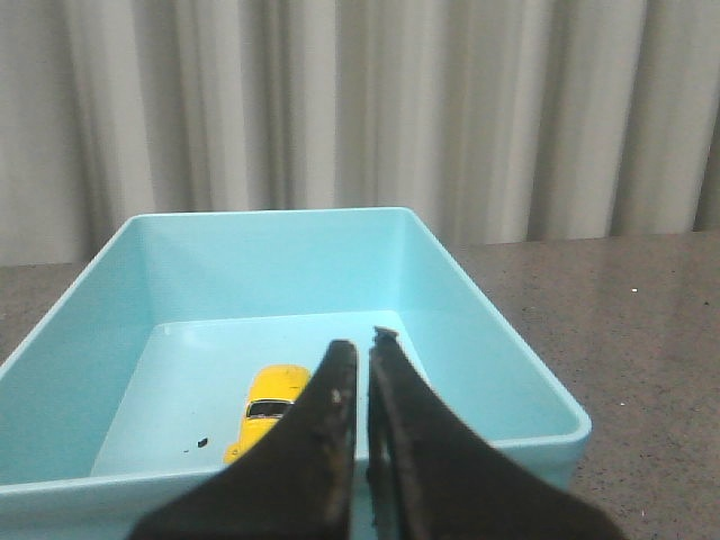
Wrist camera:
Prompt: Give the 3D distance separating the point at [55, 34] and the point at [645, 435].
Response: roughly 0.645 metres

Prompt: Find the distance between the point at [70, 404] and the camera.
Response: I'd estimate 0.302 metres.

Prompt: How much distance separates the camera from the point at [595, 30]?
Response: Depth: 0.667 metres.

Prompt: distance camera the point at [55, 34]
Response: That's 0.577 metres.

